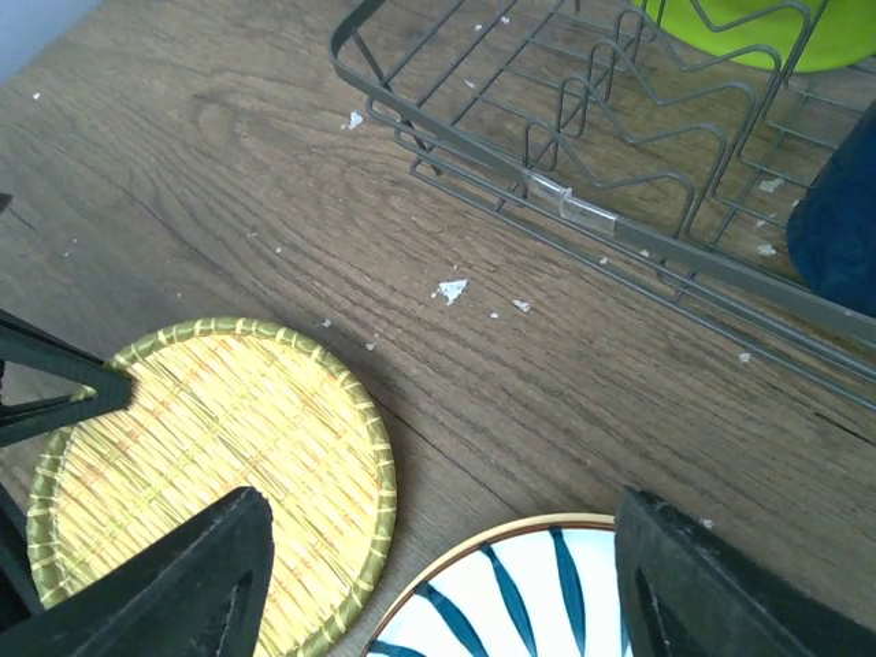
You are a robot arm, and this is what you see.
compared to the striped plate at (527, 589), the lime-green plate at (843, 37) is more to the right in this shot.
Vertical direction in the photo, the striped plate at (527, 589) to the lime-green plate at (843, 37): up.
